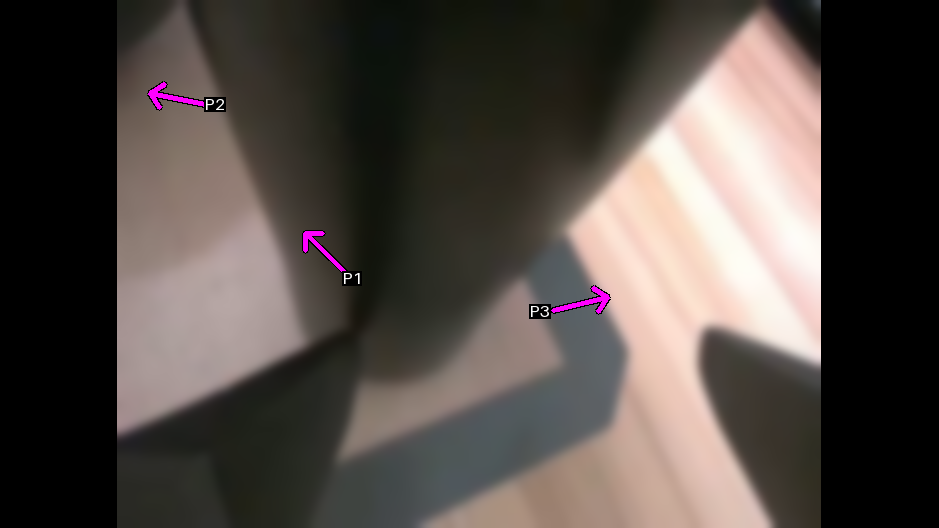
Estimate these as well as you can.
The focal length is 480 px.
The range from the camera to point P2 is seventeen centimetres.
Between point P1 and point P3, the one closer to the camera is point P1.
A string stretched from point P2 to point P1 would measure fourteen centimetres.
